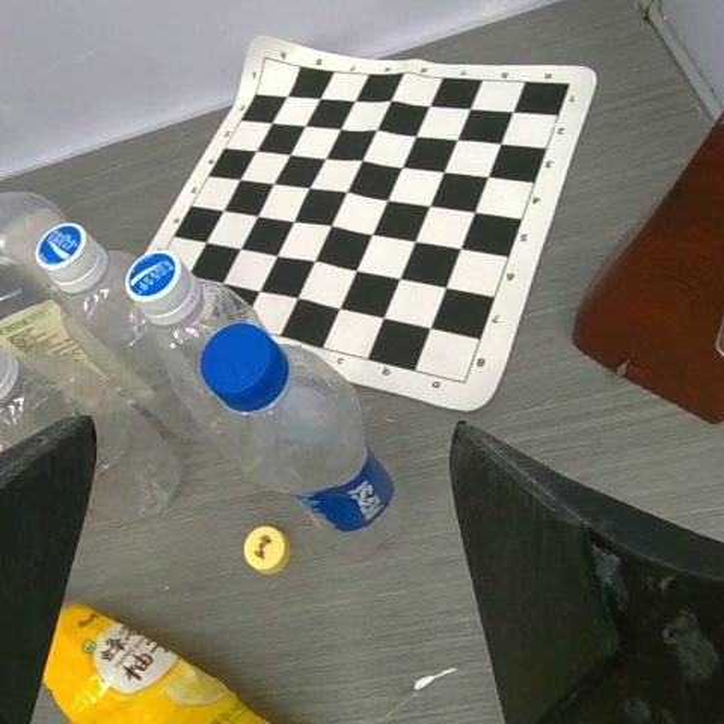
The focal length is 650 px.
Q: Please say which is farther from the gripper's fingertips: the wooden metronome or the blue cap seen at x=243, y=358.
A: the wooden metronome
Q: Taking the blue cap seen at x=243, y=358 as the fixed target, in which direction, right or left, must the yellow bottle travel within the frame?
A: right
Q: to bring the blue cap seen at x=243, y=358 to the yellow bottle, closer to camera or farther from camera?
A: farther
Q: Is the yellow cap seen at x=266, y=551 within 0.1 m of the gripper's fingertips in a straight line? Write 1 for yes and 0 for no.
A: 0
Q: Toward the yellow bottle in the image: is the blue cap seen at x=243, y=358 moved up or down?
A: down
